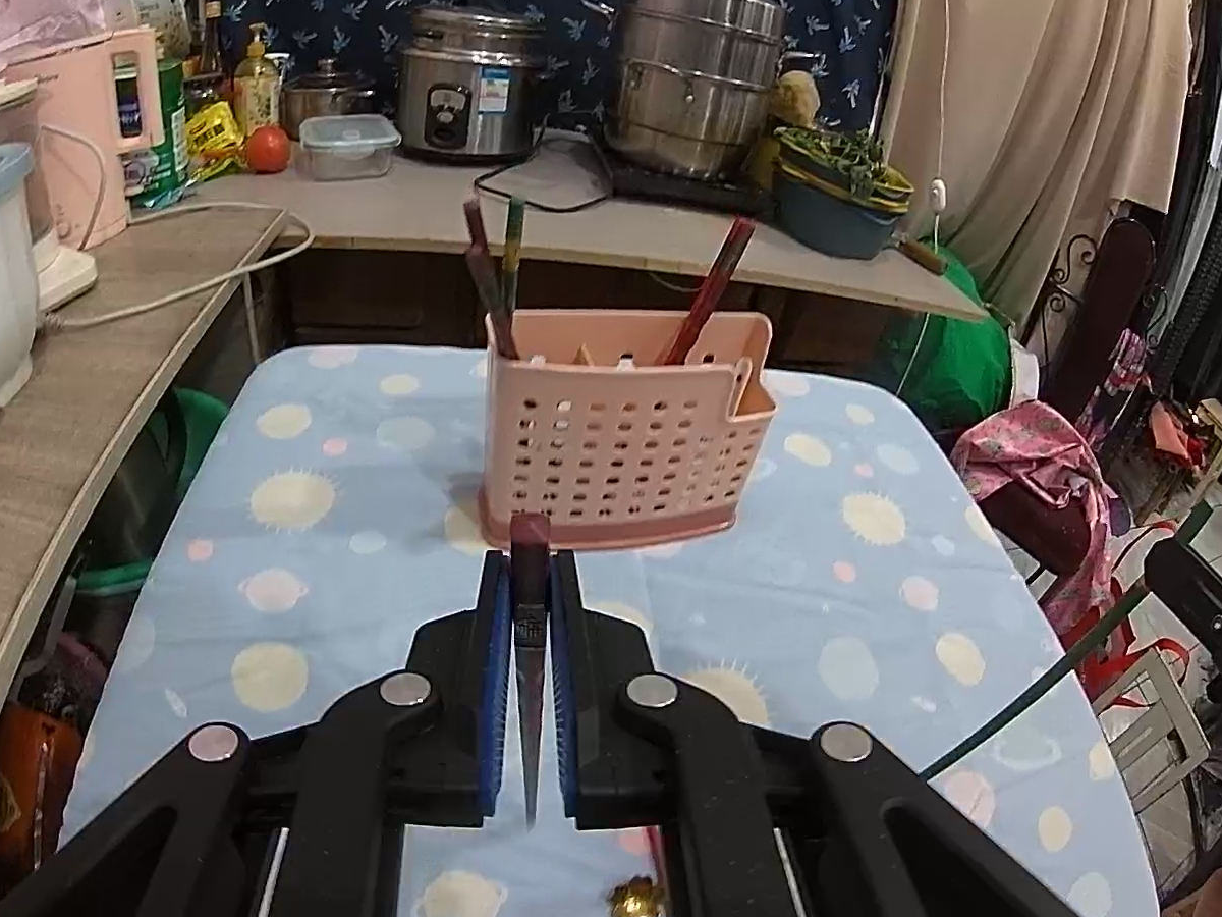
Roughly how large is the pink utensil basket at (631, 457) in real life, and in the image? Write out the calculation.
Physical size: about 16.1 cm
Opposite edges: (625, 547), (629, 311)
Size in pixels = sqrt((629 - 625)^2 + (547 - 311)^2) = 236 px
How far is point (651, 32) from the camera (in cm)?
81.2
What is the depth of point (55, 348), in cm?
42.7
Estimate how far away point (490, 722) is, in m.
0.073
